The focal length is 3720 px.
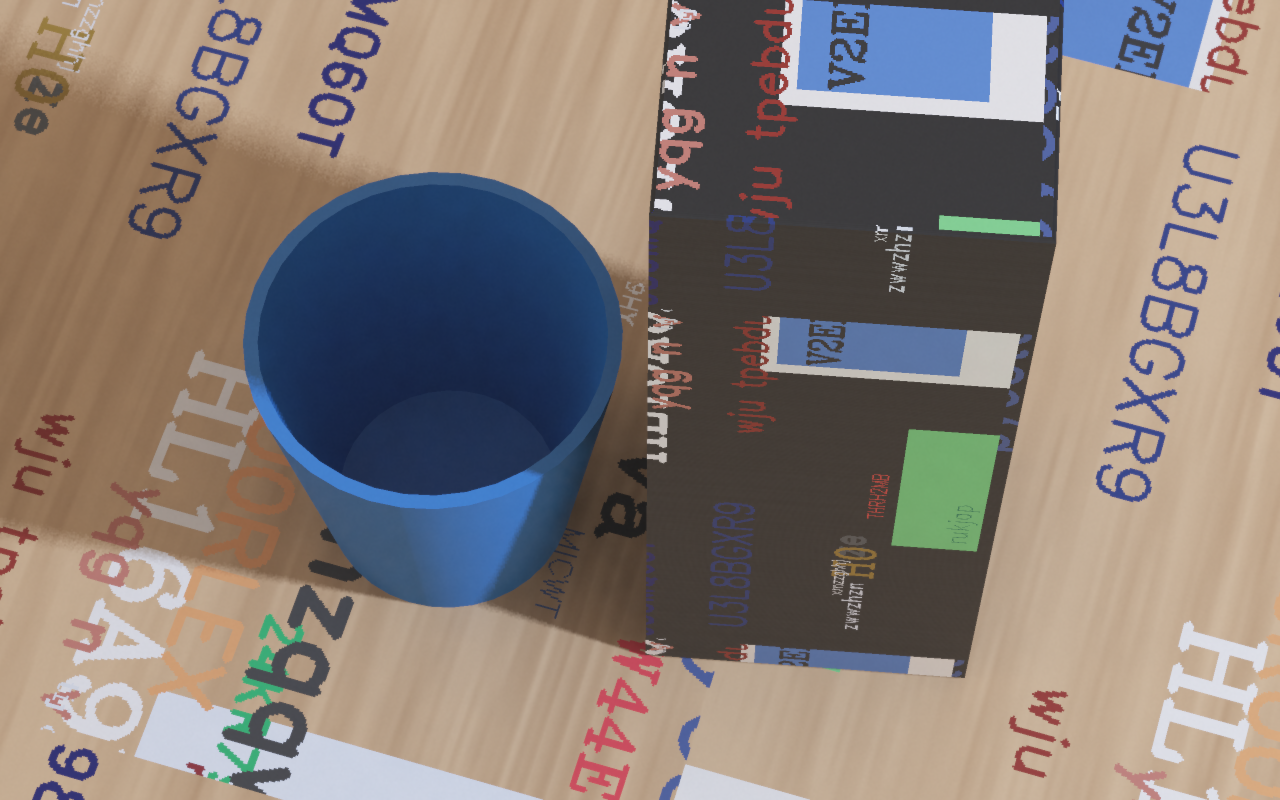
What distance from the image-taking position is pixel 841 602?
77.3cm

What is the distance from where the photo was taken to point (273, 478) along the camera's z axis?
826 millimetres

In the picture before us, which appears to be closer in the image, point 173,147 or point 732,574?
point 732,574

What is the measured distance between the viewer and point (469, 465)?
82.3 centimetres

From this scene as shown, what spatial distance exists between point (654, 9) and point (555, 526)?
0.15 metres

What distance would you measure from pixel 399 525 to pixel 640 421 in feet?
0.32

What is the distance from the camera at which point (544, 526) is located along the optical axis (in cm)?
78.2

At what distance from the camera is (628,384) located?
83.7 centimetres

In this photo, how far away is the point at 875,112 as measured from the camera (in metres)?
0.64

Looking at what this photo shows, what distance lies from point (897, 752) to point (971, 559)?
2.62 inches

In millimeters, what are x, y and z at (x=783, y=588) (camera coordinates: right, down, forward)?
(30, 39, 769)

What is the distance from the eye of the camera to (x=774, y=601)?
0.78 meters

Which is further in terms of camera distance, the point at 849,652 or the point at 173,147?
the point at 173,147

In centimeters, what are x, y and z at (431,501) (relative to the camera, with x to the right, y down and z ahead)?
(-4.1, 2.0, 73.9)

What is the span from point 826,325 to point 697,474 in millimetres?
69

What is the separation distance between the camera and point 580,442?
29.34 inches

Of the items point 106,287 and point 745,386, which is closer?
point 745,386
